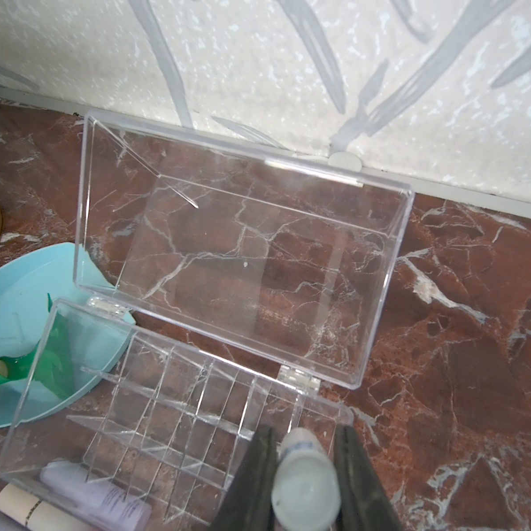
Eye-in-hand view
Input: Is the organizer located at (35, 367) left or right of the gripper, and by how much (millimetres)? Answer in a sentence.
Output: With respect to the gripper tips, the lateral displacement of the organizer located at (35, 367) is 213 mm left.
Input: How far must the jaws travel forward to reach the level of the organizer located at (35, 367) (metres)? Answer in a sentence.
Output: The forward distance from the fingertips along the gripper's axis to the organizer located at (35, 367) is 0.114 m.
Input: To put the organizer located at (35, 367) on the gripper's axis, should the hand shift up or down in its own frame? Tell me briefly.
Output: You'd move down.
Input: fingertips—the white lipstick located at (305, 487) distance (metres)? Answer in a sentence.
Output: The Euclidean distance from the gripper fingertips to the white lipstick located at (305, 487) is 0.017 m.
